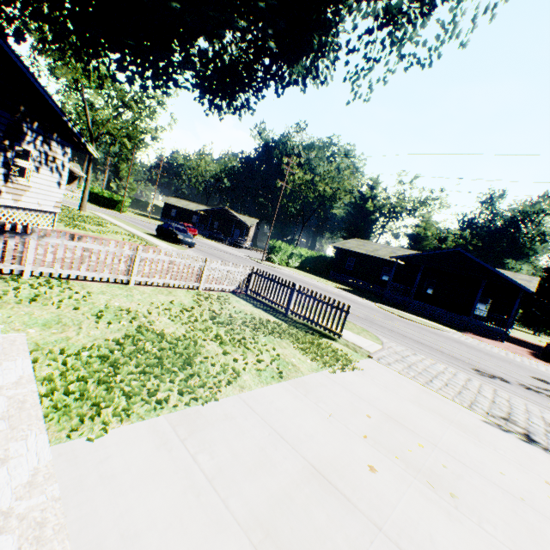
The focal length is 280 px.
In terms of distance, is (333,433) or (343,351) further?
(343,351)

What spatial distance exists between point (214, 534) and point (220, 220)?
61.8m

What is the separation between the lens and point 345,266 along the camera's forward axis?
3759cm

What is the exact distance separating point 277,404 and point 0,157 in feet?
46.5

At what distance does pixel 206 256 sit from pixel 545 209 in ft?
250

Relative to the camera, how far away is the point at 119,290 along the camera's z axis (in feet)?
26.3

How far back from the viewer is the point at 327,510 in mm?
2938

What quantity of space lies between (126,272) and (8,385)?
5.83 m

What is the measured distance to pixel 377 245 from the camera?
1529 inches

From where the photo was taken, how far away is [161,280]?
370 inches

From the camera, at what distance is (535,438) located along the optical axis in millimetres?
6148

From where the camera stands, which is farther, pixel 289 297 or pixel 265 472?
pixel 289 297

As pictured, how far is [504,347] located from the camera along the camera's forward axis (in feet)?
64.9

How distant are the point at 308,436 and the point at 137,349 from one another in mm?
3263

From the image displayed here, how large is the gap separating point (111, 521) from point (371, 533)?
248 centimetres

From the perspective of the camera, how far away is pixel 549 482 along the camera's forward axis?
4641mm

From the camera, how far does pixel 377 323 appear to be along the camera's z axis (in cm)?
1459

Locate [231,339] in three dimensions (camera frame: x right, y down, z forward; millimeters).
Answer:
(-1042, 1558, 6605)

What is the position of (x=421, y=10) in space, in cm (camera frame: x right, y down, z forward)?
(386, -697, 725)

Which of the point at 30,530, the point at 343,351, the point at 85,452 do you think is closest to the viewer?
the point at 30,530

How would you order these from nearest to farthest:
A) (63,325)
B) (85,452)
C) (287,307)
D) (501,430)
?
1. (85,452)
2. (63,325)
3. (501,430)
4. (287,307)

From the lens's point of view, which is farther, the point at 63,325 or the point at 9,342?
the point at 63,325

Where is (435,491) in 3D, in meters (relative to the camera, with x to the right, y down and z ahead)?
(2.13, 2.89, 3.66)
